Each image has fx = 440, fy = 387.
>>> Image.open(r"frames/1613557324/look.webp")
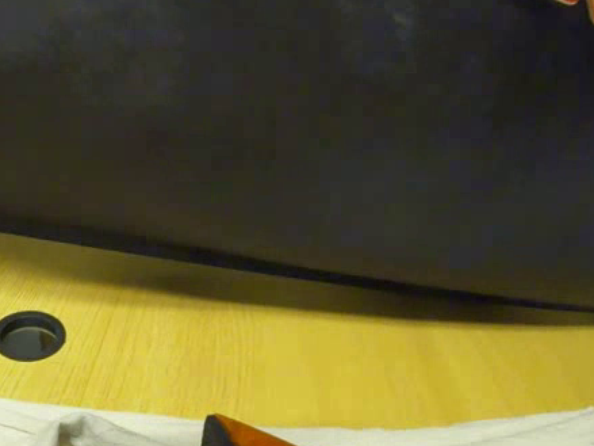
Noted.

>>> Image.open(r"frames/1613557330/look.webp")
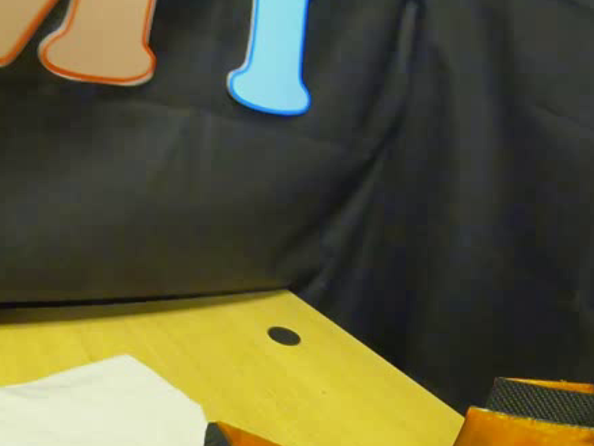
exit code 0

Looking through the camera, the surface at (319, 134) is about 68.0 centimeters away.
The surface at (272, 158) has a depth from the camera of 61.1 centimeters.
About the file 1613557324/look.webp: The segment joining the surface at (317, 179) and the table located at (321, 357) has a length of 14.4 centimeters.
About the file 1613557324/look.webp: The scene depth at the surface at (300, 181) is 26.9 centimeters.
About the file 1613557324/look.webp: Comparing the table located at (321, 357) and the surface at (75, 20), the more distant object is the table located at (321, 357).
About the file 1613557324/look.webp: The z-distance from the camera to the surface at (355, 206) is 28.9 centimeters.
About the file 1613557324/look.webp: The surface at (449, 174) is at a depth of 27.5 centimeters.
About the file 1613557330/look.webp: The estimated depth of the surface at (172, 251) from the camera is 53.1 centimeters.
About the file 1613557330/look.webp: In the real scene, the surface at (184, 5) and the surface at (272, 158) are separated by 26.4 centimeters, point to point.
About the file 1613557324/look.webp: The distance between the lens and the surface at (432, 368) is 33.3 centimeters.
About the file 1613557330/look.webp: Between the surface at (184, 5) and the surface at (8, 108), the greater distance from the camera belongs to the surface at (184, 5).
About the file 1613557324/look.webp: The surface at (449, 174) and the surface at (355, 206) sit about 7.0 centimeters from each other.
